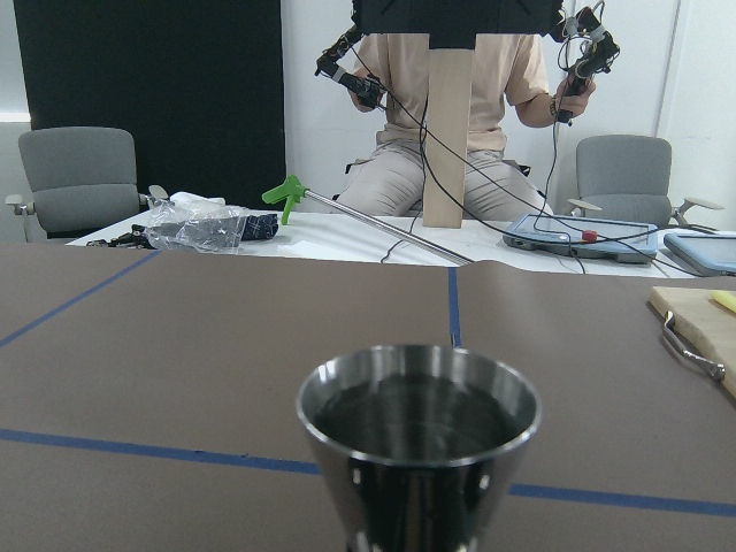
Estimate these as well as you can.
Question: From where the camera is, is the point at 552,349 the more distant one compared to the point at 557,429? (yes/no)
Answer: Yes.

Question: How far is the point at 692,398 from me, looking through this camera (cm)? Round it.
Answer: Around 41 centimeters.

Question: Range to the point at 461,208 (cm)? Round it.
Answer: Around 126 centimeters.

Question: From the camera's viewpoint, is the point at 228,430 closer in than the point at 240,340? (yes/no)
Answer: Yes.

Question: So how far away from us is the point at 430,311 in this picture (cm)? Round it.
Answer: Around 56 centimeters.

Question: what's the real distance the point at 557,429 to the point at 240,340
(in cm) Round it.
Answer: Around 28 centimeters.

